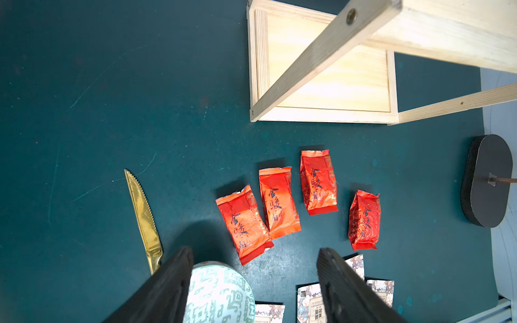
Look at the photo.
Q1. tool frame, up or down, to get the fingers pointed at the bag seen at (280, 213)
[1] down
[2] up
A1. [1] down

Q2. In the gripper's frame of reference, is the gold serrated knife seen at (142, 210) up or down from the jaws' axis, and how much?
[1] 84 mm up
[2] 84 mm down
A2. [2] 84 mm down

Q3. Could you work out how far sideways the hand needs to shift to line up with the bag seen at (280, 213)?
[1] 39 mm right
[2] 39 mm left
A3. [1] 39 mm right

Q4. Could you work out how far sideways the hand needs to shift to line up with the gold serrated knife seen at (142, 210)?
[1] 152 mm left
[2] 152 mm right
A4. [1] 152 mm left

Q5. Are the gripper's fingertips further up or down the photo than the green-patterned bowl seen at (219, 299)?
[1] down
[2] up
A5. [2] up

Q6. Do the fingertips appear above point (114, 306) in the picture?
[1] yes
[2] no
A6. [1] yes

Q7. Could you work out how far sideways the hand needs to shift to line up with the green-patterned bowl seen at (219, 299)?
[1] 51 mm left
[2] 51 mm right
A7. [1] 51 mm left

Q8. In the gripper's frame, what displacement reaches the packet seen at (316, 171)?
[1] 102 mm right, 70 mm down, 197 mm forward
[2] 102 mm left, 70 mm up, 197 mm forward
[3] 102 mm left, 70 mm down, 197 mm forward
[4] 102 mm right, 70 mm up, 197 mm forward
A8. [1] 102 mm right, 70 mm down, 197 mm forward

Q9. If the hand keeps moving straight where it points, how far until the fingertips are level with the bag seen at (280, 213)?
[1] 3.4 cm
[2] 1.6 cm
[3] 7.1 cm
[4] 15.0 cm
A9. [4] 15.0 cm

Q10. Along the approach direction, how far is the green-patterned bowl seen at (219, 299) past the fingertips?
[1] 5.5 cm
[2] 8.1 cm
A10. [2] 8.1 cm

